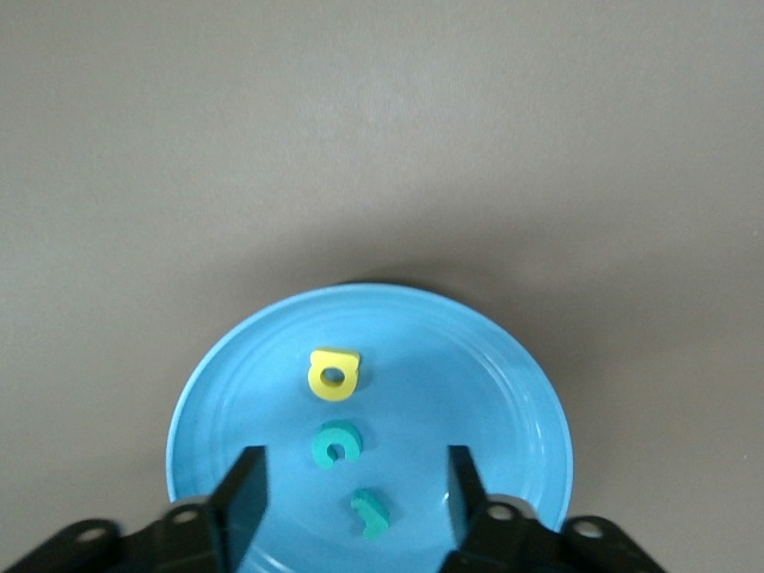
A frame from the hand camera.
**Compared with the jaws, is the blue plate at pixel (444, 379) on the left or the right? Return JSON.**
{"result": "right"}

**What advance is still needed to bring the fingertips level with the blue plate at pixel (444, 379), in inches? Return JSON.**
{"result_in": 2.7}

